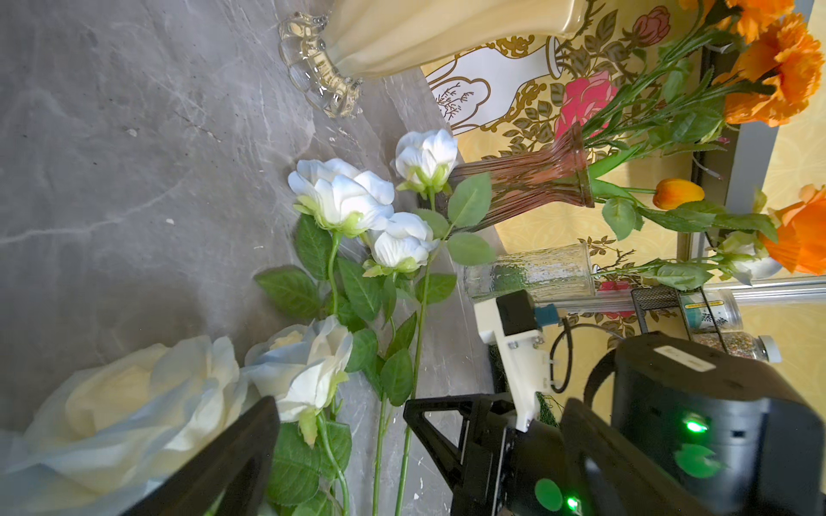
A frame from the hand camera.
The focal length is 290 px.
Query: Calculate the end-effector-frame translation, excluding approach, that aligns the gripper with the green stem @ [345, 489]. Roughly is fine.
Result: left 5 centimeters and down 16 centimeters
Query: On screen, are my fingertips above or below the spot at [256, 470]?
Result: above
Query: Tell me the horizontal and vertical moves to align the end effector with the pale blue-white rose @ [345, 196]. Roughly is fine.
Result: left 5 centimeters and up 2 centimeters
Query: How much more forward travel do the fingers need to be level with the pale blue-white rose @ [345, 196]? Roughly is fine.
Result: 16 centimeters
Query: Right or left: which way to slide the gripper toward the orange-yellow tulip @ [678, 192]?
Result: right
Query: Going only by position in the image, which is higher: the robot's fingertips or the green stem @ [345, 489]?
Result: the robot's fingertips
